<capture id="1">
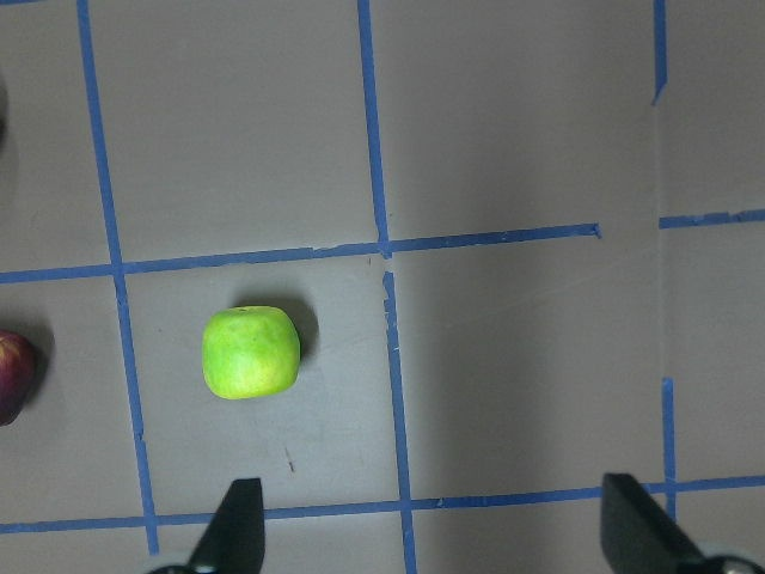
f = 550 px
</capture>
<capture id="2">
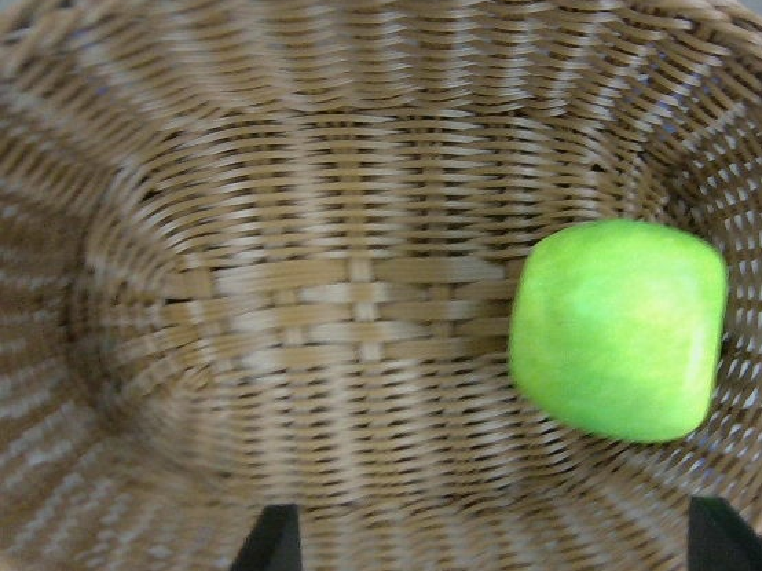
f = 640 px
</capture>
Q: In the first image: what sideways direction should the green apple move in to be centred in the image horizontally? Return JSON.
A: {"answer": "right"}
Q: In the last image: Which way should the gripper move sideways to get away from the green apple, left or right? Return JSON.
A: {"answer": "left"}
